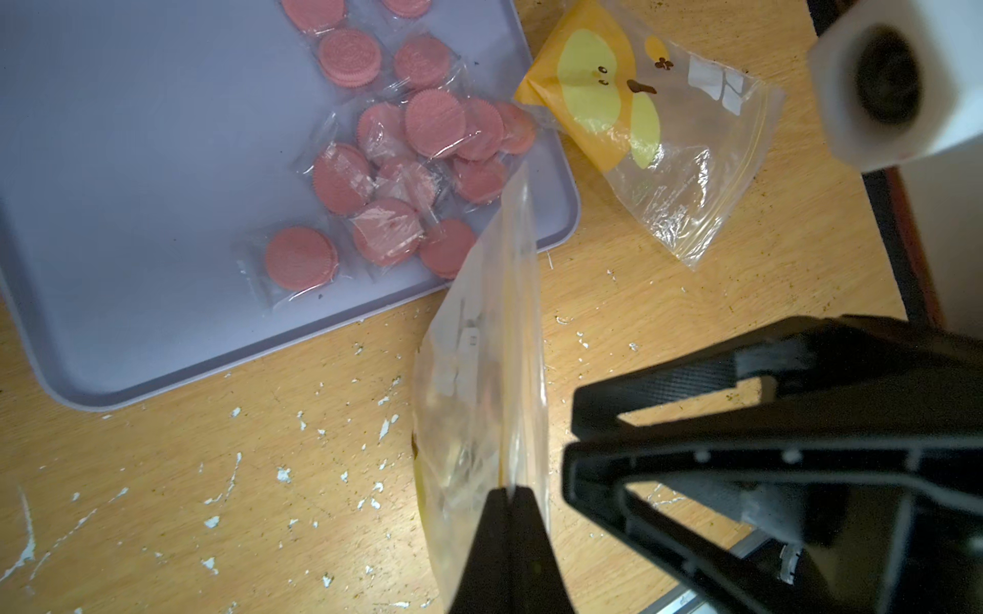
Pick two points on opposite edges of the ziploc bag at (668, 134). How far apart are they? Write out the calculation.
True size: about 19.7 cm
Edges: (541, 49), (747, 186)
Size in the image = sqrt((747 - 541)^2 + (186 - 49)^2) = 247 px
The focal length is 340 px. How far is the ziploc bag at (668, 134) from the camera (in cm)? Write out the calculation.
Depth = focal length * true size / size in the image = 340 * 19.7 / 247 = 27.1 cm
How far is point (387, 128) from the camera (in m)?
0.250
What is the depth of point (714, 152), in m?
0.275
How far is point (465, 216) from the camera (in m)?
0.279
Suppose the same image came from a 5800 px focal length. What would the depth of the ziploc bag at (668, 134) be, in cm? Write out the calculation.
Depth = focal length * true size / size in the image = 5800 * 19.7 / 247 = 462.6 cm
